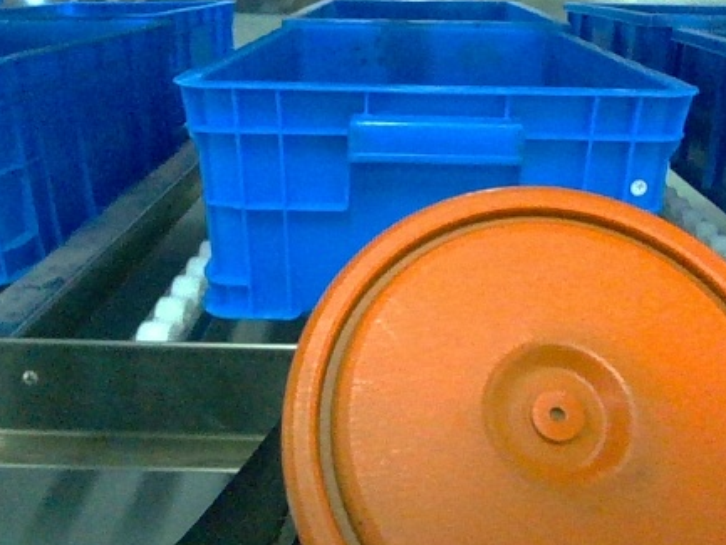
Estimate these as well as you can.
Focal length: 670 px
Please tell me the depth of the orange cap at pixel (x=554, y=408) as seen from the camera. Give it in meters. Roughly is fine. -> Approx. 0.06 m.
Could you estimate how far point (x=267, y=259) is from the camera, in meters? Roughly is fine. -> Approx. 0.44 m.
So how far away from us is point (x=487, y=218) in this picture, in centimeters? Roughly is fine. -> Approx. 7 cm.
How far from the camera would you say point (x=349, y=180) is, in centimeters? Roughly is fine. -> Approx. 41 cm.
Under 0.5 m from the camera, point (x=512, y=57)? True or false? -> False.
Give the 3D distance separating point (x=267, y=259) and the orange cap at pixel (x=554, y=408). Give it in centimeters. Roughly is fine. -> Approx. 39 cm.
